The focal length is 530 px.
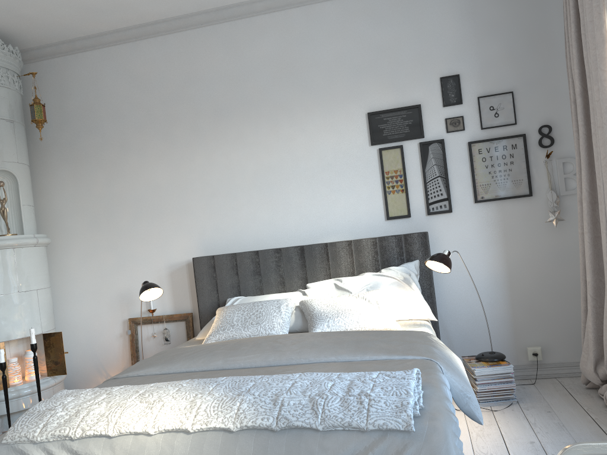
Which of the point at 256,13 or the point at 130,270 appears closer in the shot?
the point at 256,13

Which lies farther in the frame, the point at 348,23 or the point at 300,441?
the point at 348,23

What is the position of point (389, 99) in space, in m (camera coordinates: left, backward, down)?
(-0.60, -3.66, -0.96)

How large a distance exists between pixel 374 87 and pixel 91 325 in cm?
285

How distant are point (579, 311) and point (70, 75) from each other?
4.13 metres

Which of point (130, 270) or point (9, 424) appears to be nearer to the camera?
point (9, 424)

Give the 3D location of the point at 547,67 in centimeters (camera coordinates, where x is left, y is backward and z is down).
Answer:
(-160, -344, -111)

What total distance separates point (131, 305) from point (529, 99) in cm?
324

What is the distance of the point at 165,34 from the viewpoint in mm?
3985

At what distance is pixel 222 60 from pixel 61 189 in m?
1.66

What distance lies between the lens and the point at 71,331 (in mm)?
4225

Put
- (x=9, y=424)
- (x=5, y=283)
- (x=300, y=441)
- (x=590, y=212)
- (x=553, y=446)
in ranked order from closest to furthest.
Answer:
(x=300, y=441) → (x=553, y=446) → (x=590, y=212) → (x=9, y=424) → (x=5, y=283)

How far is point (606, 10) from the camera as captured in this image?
249cm

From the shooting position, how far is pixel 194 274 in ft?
12.5

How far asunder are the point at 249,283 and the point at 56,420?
6.49 ft

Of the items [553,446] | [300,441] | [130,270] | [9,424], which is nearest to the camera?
[300,441]

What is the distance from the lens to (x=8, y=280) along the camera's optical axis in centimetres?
361

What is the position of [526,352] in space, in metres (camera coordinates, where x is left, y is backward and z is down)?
(-1.49, -3.51, 0.77)

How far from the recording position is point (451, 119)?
3.57 m

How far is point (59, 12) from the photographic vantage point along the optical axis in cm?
359

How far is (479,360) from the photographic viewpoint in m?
3.21

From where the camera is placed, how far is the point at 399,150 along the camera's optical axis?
12.0ft

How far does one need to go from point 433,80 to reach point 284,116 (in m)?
1.07
